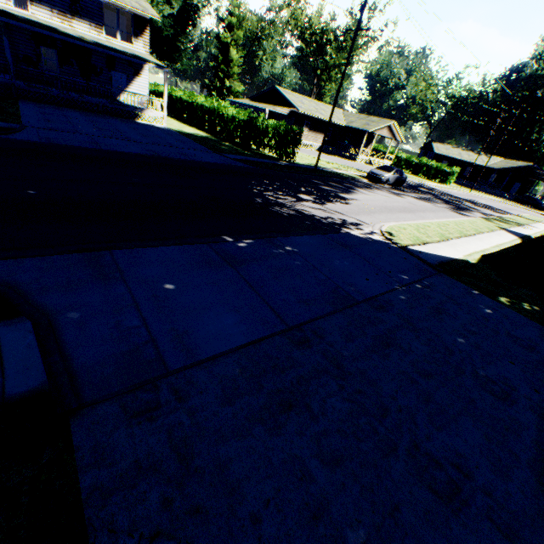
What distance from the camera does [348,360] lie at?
4441 millimetres

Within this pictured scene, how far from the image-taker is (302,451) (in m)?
3.04

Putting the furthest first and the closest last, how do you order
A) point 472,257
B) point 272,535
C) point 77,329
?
point 472,257
point 77,329
point 272,535

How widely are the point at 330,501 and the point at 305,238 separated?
6.84m

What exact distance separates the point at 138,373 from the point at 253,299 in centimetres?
236

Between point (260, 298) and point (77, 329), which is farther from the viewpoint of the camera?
point (260, 298)

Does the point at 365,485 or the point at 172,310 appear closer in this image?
the point at 365,485

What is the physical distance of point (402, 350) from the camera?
5.00m

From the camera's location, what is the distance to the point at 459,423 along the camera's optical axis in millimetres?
3879

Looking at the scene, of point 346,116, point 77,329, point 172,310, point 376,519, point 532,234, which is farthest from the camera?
point 346,116

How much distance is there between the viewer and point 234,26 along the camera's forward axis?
53875 millimetres

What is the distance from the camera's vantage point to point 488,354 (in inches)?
218

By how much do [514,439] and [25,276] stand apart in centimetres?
770

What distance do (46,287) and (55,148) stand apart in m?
9.74

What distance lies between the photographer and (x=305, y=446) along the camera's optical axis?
10.1ft

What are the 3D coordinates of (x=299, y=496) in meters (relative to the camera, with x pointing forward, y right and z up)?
(2.66, 0.27, -2.20)

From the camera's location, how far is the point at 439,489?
304 centimetres

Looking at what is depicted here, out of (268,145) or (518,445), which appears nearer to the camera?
(518,445)

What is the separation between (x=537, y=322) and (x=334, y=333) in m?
6.61

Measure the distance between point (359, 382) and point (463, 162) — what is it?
68.1 meters

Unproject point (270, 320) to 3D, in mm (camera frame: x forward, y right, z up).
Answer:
(4836, -23, -854)

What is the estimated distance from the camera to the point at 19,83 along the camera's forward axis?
18.3 metres

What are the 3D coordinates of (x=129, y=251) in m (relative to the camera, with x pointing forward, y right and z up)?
(5.62, -2.94, 0.43)
